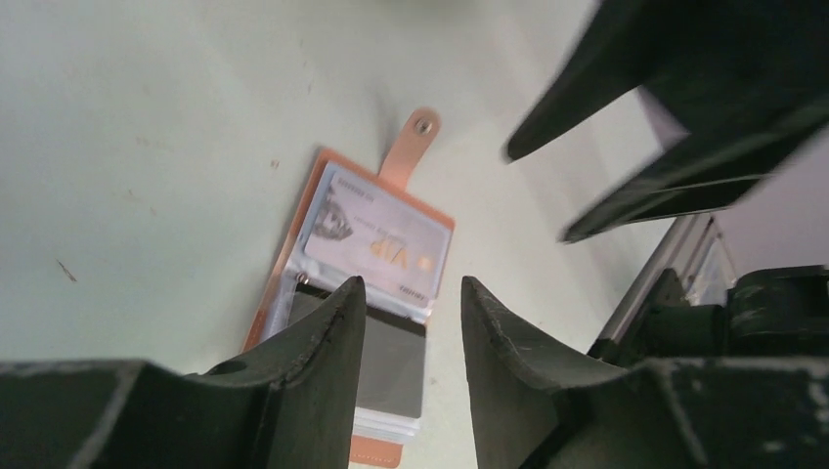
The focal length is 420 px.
Quick one: fingertip distance to the pale credit card?
(a) 56 millimetres
(b) 101 millimetres
b

